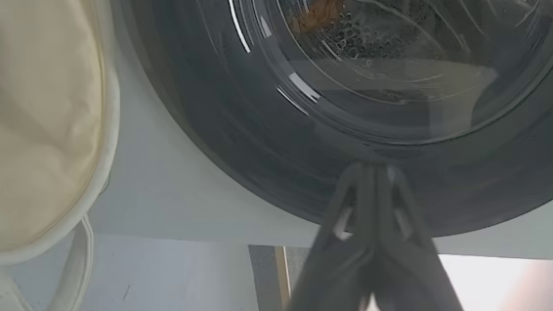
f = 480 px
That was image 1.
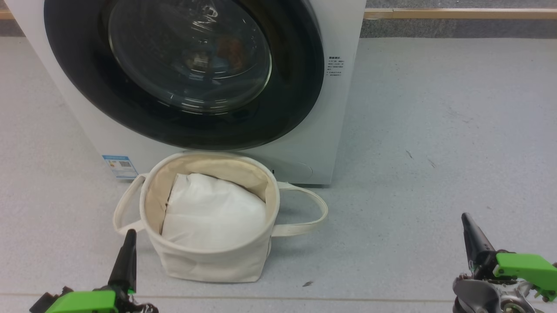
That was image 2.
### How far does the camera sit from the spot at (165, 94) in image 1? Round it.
49cm

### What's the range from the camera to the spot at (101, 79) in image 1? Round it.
49cm

